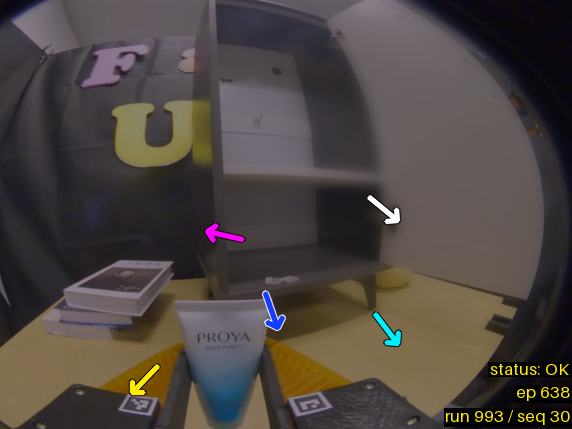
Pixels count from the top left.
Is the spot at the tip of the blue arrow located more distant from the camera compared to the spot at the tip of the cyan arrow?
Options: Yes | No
Yes
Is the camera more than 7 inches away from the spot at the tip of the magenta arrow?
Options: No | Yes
Yes
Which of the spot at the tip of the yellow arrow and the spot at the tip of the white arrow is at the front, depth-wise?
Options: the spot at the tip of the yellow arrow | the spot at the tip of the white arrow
the spot at the tip of the yellow arrow
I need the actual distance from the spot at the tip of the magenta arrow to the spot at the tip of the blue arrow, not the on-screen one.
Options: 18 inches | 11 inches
11 inches
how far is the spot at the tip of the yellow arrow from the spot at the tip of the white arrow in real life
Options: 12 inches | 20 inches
20 inches
